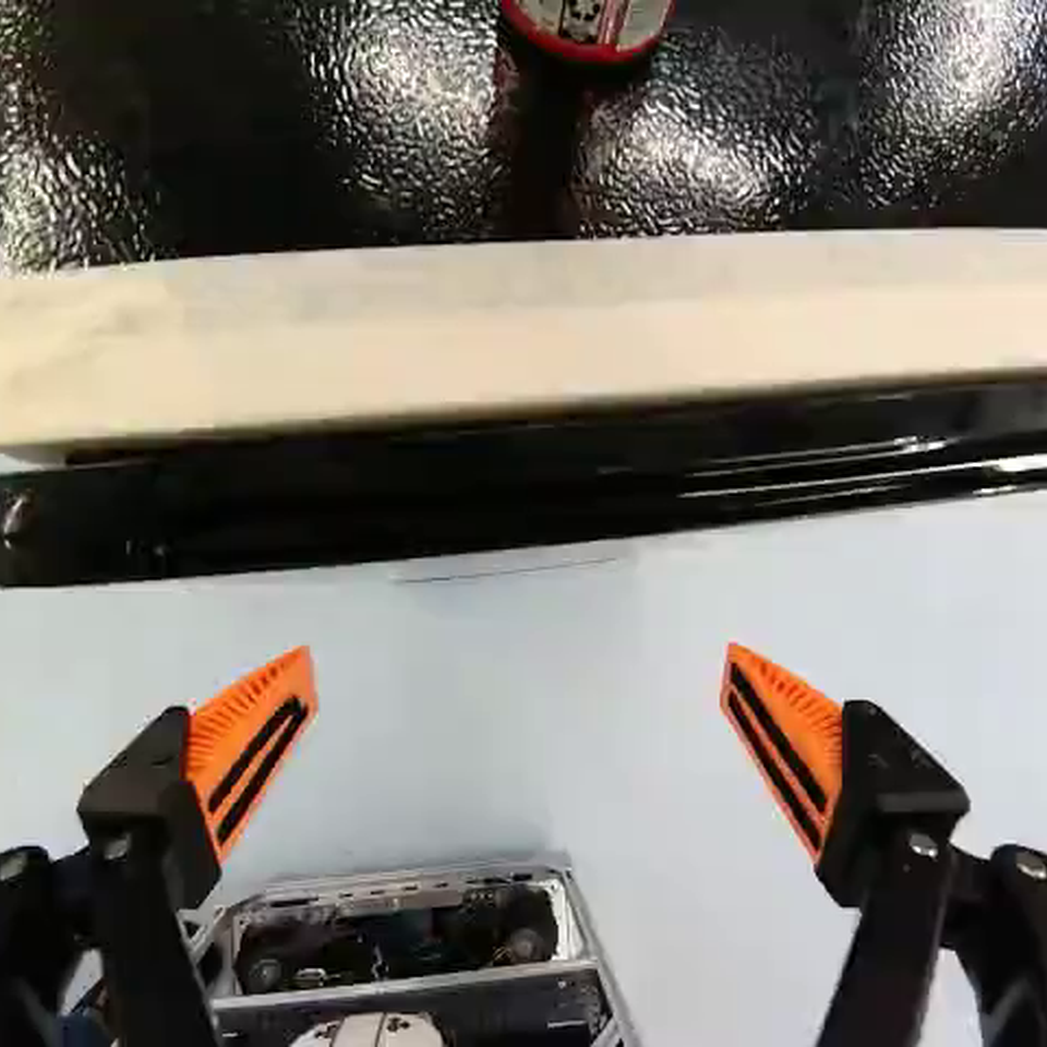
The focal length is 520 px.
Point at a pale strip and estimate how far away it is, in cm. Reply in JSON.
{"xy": [258, 343], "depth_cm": 14.9}
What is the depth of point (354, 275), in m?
0.15
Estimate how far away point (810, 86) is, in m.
0.18
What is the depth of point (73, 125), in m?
0.15
